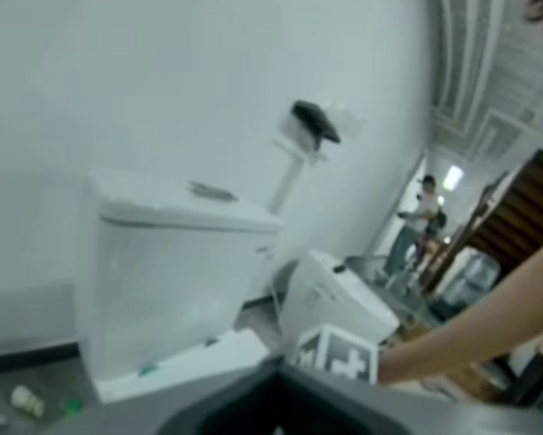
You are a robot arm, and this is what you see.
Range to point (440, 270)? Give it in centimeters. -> approx. 290.5 cm
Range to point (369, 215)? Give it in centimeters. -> approx. 235.0 cm
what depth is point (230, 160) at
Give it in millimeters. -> approx. 704 mm
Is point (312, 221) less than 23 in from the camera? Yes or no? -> no
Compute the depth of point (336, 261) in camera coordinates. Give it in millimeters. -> approx. 1331 mm
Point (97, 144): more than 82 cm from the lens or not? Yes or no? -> no
